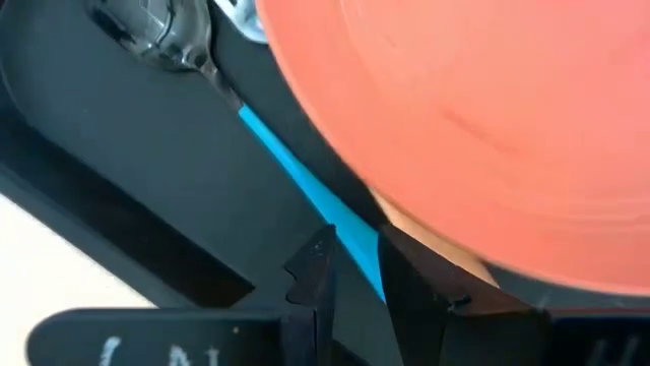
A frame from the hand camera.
End effector frame, image vertical: up or down toward the blue-handled spoon near 289,168? -> up
Robot: what's my move to the silver bowl near 151,36 in my own frame, on all axes? -> left by 0.084 metres; up by 0.068 metres; forward by 0.053 metres
The gripper needs to line up with the blue-handled spoon near 289,168; what side-to-side move does that take? -> left by 0.026 metres
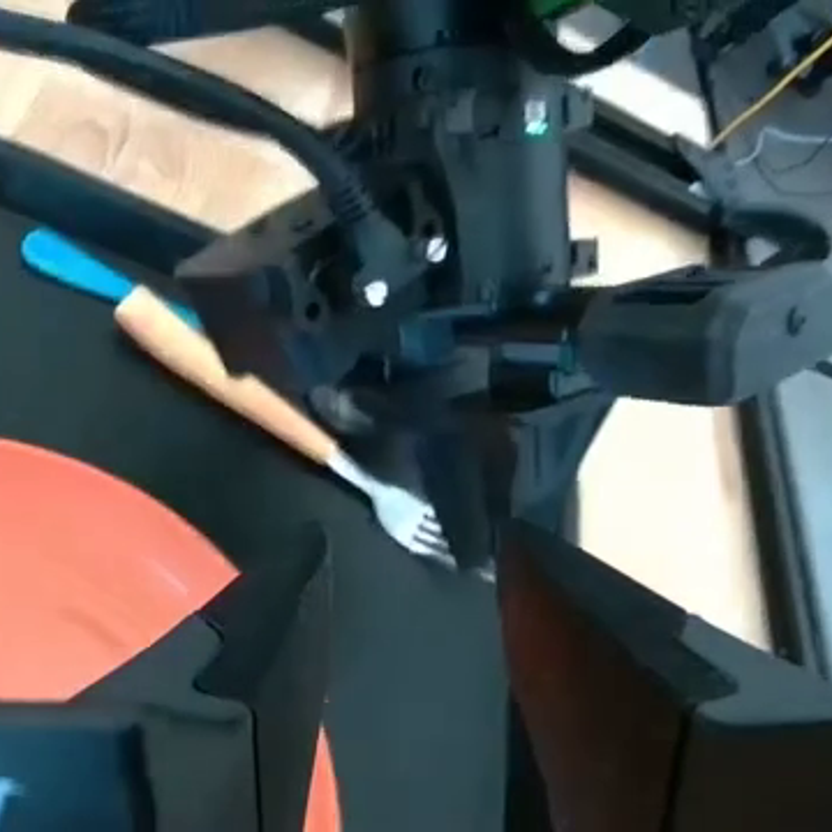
Robot: what's my move to the blue-handled spoon near 77,266 in my own frame, on all axes? -> left by 0.125 metres; up by 0.005 metres; forward by 0.230 metres
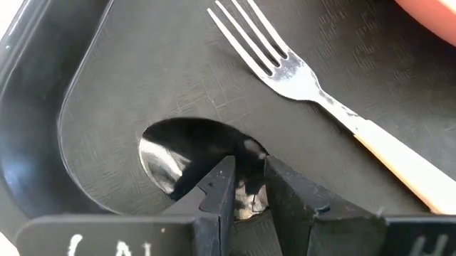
Robot: what's my move to the fork near 298,75 in my own frame, on all axes? -> right by 0.027 metres; up by 0.041 metres; forward by 0.030 metres
